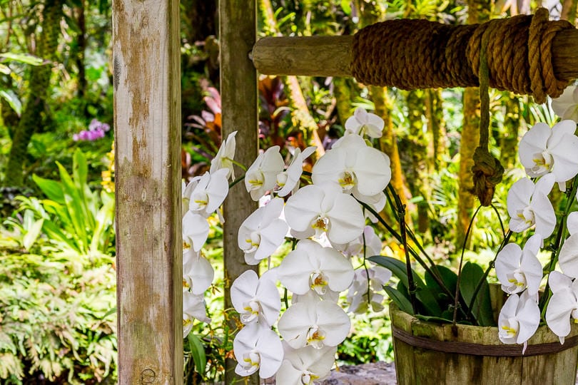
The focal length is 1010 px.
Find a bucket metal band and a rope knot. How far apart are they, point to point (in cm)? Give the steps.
Bucket metal band: at (484, 348), depth ≈ 145.4 cm
Rope knot: at (486, 175), depth ≈ 147.5 cm
Offset across the image ≈ 24.8 cm
Depth offset = 147.5 - 145.4 = 2.1 cm
Distance = √(offset across the image² + depth offset²) = √(24.8² + 2.1²) = 24.9 cm
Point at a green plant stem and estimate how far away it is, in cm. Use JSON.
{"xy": [559, 240], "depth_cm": 153.5}
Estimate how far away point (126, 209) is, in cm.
139.2
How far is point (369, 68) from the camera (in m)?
1.75
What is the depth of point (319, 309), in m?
1.37
